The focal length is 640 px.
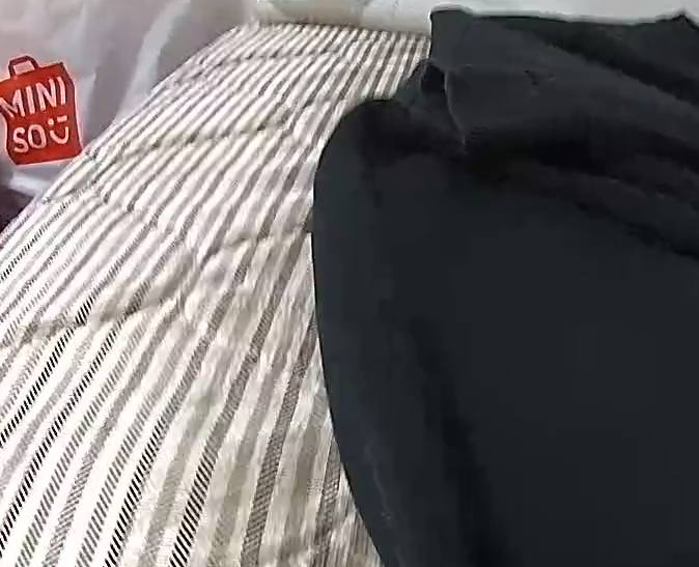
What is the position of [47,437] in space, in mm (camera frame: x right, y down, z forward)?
(-84, 37, 159)

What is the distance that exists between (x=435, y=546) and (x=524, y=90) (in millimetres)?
236

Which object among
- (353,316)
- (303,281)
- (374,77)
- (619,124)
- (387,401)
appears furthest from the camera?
(374,77)

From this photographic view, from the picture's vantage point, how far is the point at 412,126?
28.1 centimetres

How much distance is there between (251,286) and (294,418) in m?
0.063

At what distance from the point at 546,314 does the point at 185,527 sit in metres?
0.124

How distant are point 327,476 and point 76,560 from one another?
0.215 ft

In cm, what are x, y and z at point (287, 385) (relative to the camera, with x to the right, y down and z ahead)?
(-1.8, 2.8, 18.0)

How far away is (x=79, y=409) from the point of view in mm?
169

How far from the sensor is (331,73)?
0.417m

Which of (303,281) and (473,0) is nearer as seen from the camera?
(303,281)

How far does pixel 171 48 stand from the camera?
1.697 ft

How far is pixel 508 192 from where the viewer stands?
255mm

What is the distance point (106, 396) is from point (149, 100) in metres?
0.252

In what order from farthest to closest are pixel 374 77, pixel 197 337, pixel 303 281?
pixel 374 77 → pixel 303 281 → pixel 197 337

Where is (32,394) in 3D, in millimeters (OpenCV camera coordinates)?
(-96, 27, 175)

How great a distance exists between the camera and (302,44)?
482 millimetres

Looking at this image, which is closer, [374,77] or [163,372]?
[163,372]

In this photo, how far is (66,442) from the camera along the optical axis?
0.519ft

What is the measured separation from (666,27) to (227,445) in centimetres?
52.1

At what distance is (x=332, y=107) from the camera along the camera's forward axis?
1.191 ft

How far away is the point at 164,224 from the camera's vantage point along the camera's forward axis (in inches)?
9.86

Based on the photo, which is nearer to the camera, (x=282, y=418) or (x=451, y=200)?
(x=282, y=418)
